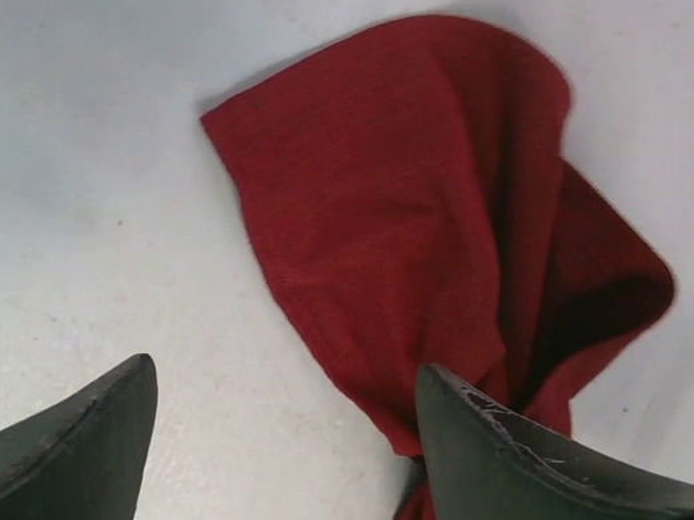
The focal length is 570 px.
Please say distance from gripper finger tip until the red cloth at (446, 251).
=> 11.8 cm
